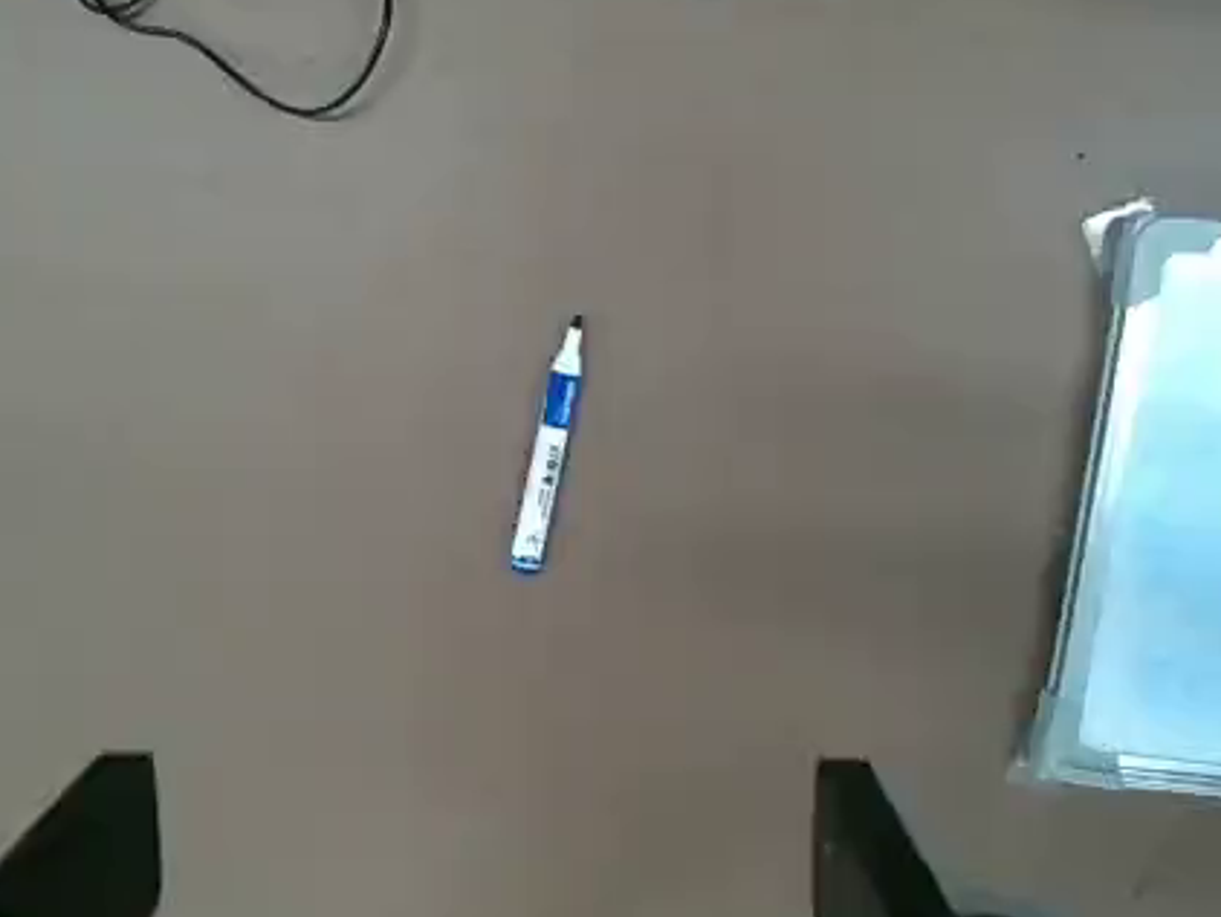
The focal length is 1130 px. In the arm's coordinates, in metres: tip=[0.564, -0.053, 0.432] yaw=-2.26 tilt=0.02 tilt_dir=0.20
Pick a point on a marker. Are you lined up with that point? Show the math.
Marker: pixel (548, 452)
Where the gripper would land: (563, 418)
Gap right in the image ~ -0.007 m
Gap up in the image ~ -0.018 m
Image right, in the arm's axes = (cos(yaw), sin(yaw)) = (cos(-2.26), sin(-2.26)) = (-0.636, -0.772)
Image up, in the arm's axes = (-sin(yaw), cos(yaw)) = (0.772, -0.636)
Move = gap right * image right + gap up * image up = -0.007 * (-0.636, -0.772) + (-0.018) * (0.772, -0.636) = (-0.009, 0.017) m
New position = tip + move = (0.564, -0.053) + (-0.009, 0.017) = (0.555, -0.036) m
Length of the move = sqrt((-0.009)**2 + 0.017**2) = 0.019 m
Lined up (within 0.02 m)? 0.019 < 0.02, so yes
